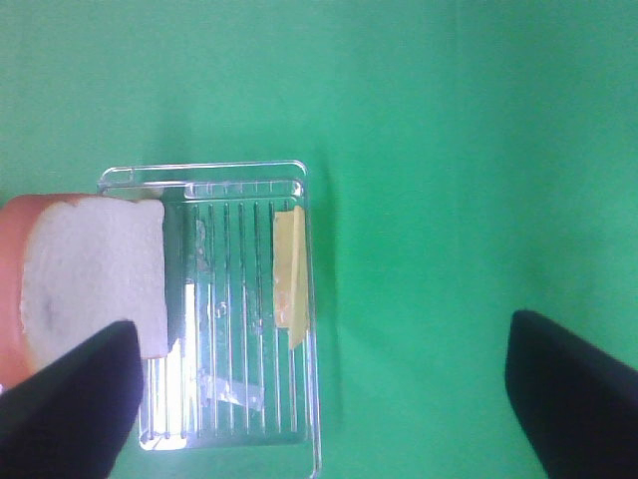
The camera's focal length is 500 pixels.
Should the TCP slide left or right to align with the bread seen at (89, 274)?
Left, judging by the image.

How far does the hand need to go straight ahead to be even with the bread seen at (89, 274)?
Something like 13.5 centimetres.

